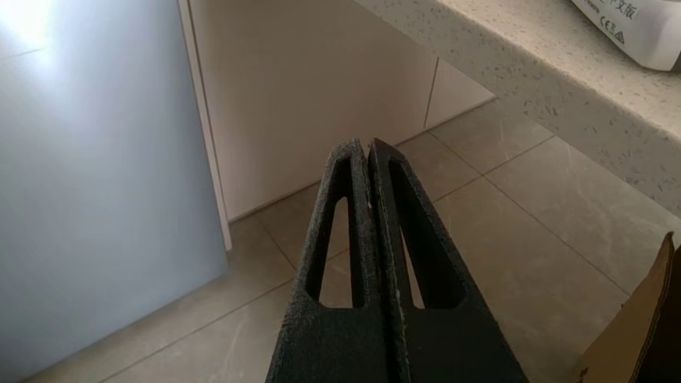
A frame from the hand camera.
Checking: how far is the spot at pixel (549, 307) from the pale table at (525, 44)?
Close to 35.8 inches.

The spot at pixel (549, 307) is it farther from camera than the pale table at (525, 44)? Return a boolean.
True

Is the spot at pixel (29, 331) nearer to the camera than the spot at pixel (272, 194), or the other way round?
The nearer one is the spot at pixel (29, 331).

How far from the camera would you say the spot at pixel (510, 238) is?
I'd estimate 47.8 inches.

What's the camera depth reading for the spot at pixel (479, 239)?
47.6 inches, roughly.

